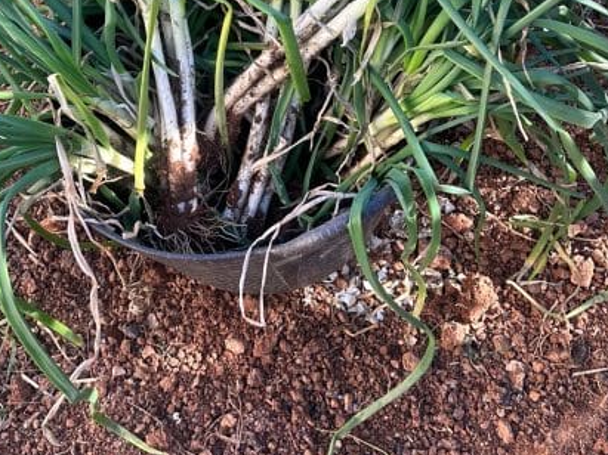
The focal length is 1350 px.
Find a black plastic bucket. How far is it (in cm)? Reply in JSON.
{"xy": [267, 257], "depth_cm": 131.7}
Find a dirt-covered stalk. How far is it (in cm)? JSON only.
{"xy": [185, 104], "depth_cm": 136.5}
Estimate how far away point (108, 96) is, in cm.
135.5
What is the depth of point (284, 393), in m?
1.50
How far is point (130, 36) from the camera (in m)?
1.41
